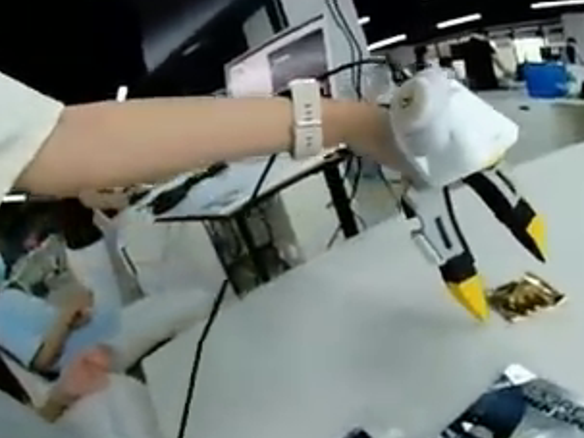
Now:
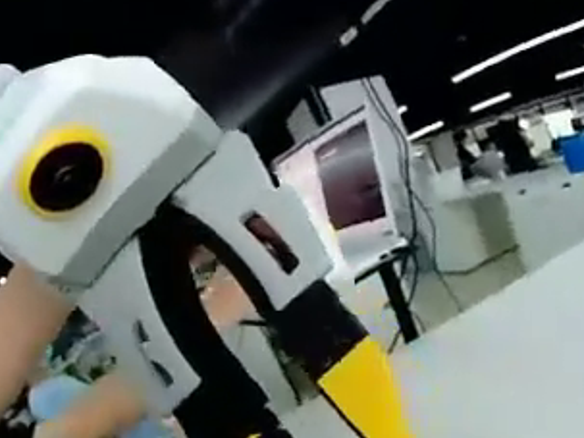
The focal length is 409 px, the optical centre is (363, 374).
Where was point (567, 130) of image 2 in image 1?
[535, 57]
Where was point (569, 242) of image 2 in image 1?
[521, 162]
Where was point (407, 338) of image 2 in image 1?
[347, 235]
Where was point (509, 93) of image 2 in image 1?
[479, 15]
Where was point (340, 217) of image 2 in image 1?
hidden
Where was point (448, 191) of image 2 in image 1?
hidden
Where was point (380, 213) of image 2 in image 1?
hidden
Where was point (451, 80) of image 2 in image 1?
out of view
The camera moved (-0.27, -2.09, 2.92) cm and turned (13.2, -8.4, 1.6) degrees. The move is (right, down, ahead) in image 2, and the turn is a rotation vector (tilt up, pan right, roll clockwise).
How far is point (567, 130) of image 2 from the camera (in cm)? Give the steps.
In image 1: (535, 57)
Lens distortion: too large to triangulate
Estimated depth ≈ 401.6 cm
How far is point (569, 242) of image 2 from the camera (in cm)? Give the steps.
In image 1: (521, 162)
Lens distortion: too large to triangulate
Estimated depth ≈ 237.9 cm
